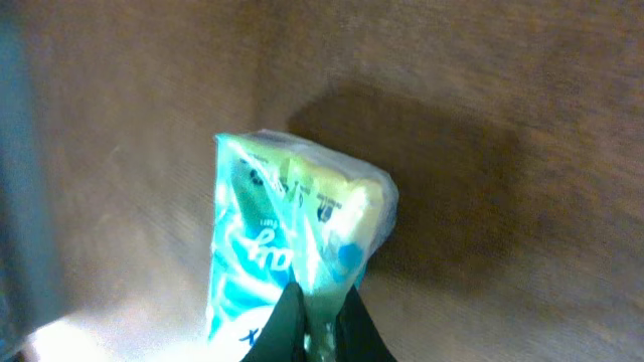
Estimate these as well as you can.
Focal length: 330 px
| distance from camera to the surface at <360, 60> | 3.6 inches. |
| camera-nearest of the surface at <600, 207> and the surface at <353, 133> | The surface at <600, 207>. |
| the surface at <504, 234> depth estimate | 3.1 inches. |
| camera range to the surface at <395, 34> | 3.3 inches. |
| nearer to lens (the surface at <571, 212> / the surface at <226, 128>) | The surface at <571, 212>. |
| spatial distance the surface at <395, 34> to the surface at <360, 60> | 0.5 inches. |
